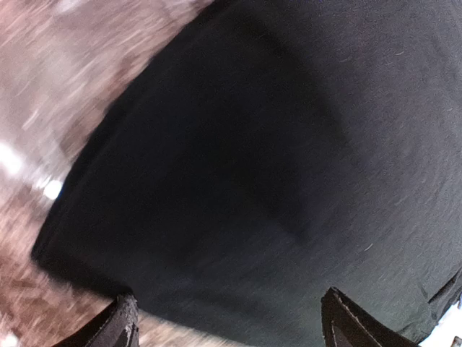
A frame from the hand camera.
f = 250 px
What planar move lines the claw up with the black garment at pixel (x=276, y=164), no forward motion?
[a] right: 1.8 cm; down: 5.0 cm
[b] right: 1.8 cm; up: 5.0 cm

[b] right: 1.8 cm; up: 5.0 cm

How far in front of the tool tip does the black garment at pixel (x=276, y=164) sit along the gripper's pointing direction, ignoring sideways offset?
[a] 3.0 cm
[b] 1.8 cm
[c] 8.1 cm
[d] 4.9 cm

[a] 3.0 cm

